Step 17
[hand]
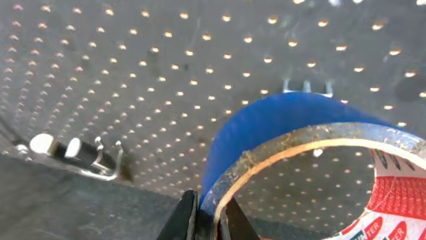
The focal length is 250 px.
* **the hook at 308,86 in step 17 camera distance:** 174 mm
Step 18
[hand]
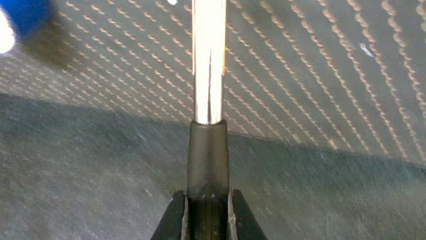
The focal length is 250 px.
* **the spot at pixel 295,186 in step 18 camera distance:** 346 mm
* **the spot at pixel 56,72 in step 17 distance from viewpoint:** 233 mm
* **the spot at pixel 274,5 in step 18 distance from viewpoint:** 208 mm
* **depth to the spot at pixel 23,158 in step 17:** 431 mm
